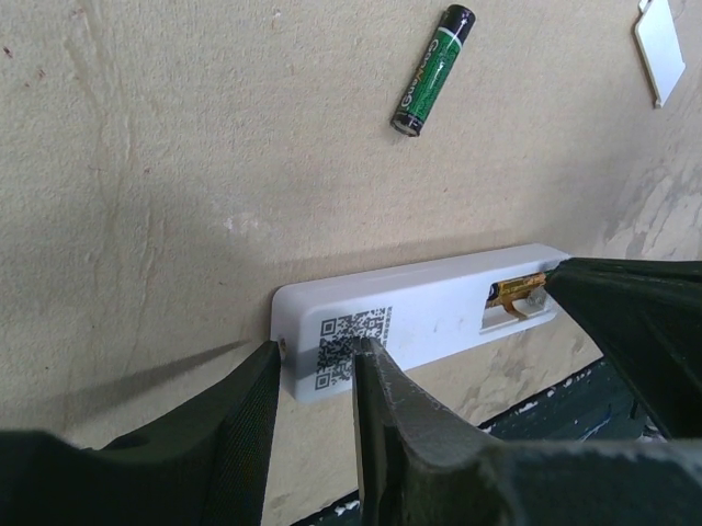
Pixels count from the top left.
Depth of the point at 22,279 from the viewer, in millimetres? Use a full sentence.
In camera coordinates, the point at 22,279 has a depth of 111 mm.
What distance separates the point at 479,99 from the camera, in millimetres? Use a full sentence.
Relative to the camera, the point at 479,99 sits at a depth of 181 mm.
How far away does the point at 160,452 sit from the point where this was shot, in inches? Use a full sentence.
The camera is separated from the point at 160,452 by 2.6 in.
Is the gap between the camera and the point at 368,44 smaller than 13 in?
Yes.
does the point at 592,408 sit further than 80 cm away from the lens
No.
